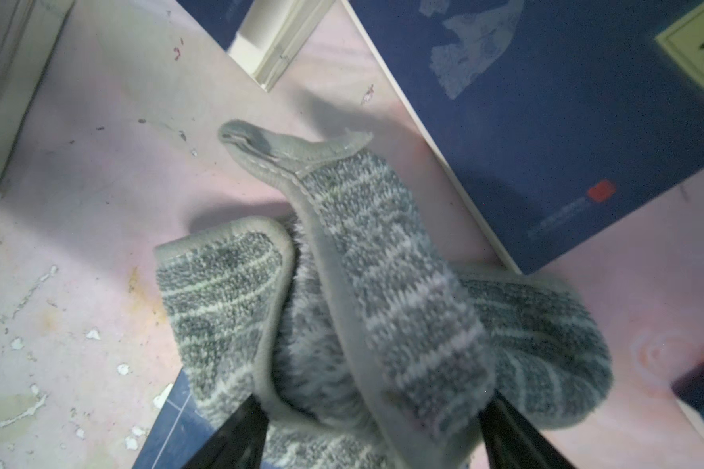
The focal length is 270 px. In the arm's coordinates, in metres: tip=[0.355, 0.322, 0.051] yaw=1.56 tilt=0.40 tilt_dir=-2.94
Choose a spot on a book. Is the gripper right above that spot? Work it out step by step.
Book: at (572, 106)
Where the gripper would land: (369, 346)
Gap right in the image ~ 0.078 m
Gap up in the image ~ 0.100 m
Image right, in the arm's axes = (cos(yaw), sin(yaw)) = (cos(1.56), sin(1.56)) = (0.011, 1.000)
Image up, in the arm's axes = (-sin(yaw), cos(yaw)) = (-1.000, 0.011)
Move = gap right * image right + gap up * image up = 0.078 * (0.011, 1.000) + 0.100 * (-1.000, 0.011) = (-0.099, 0.079) m
Goal = tip + move = (0.355, 0.322) + (-0.099, 0.079) = (0.256, 0.401) m
Distance to move = sqrt((-0.099)**2 + 0.079**2) = 0.127 m
Lined up (within 0.02 m)? 0.127 >= 0.02, so no
